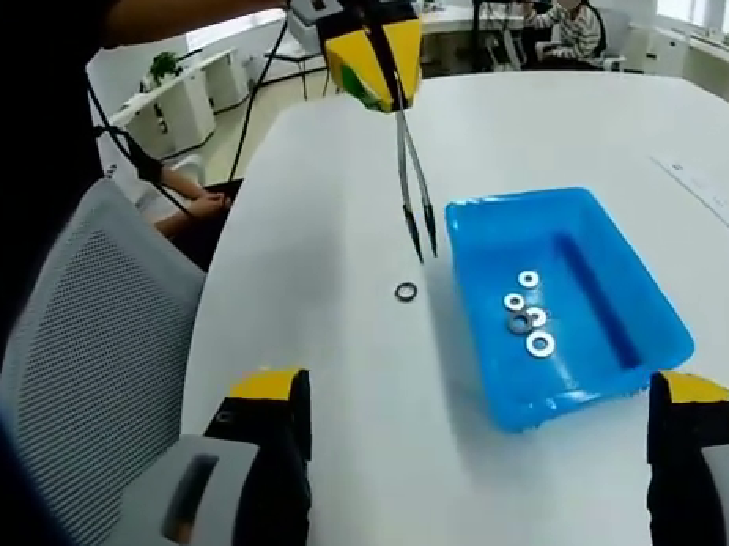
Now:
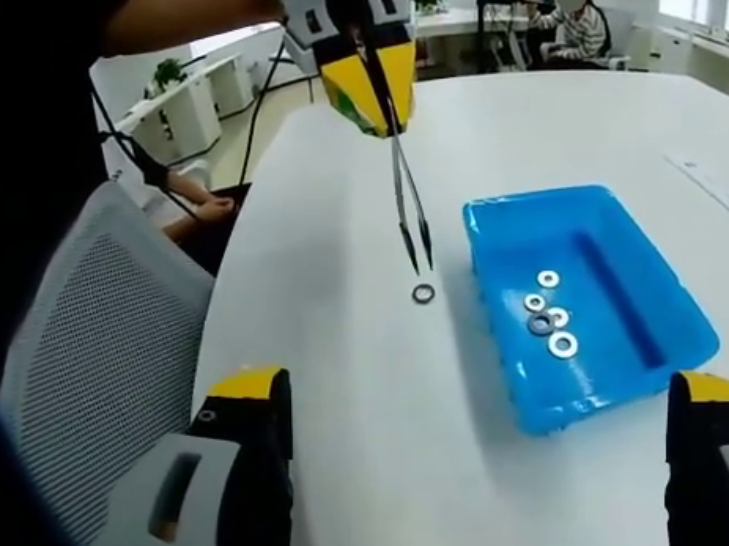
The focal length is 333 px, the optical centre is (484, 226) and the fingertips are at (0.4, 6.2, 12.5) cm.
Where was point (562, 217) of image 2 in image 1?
[545, 219]
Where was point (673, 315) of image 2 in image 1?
[649, 316]
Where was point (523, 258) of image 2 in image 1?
[504, 259]
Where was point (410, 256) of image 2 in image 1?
[413, 241]
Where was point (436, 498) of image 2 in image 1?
[416, 493]
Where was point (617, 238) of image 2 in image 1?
[598, 240]
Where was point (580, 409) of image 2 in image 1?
[553, 407]
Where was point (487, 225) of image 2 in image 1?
[468, 226]
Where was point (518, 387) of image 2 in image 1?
[495, 385]
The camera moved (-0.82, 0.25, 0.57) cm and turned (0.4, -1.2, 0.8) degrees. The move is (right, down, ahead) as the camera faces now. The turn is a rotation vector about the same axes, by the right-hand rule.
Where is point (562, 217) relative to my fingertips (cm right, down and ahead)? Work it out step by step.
Match in image 1: (545, 219)
Lens distortion: too large to triangulate
Depth by eye ~ 27.7 cm
Right of the camera = (x - centre x) * depth / focal length = (562 - 484) * 27.7 / 333 = 6.5 cm
Down from the camera = (y - centre y) * depth / focal length = (217 - 226) * 27.7 / 333 = -0.7 cm
Offset = (right, down, depth) - fingertips = (6.5, -0.7, 27.7) - (0.4, 6.2, 12.5) = (6.1, -6.9, 15.2) cm
Is that point where the fingertips would close? no
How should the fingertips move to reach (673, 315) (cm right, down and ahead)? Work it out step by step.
Match in image 1: (649, 316)
Lens distortion: too large to triangulate
Depth by eye ~ 18.7 cm
Right of the camera ~ 12.3 cm
Down from the camera ~ 5.8 cm
Offset = (right, down, depth) - fingertips = (12.3, 5.8, 18.7) - (0.4, 6.2, 12.5) = (11.9, -0.4, 6.2) cm
Is that point where the fingertips would close? no
